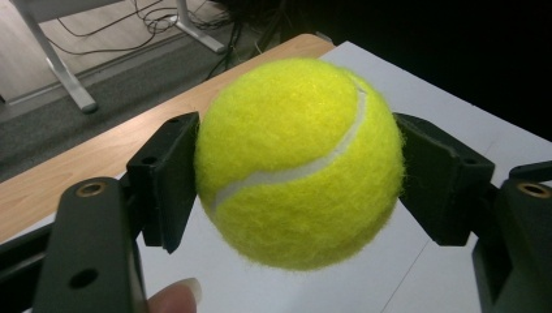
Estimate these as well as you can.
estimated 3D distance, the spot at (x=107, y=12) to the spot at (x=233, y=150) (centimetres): 246
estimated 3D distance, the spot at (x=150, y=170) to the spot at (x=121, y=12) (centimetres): 243
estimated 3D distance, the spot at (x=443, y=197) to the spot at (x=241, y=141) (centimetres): 6
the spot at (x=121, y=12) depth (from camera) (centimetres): 200
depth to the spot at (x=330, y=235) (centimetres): 8
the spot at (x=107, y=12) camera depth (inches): 78
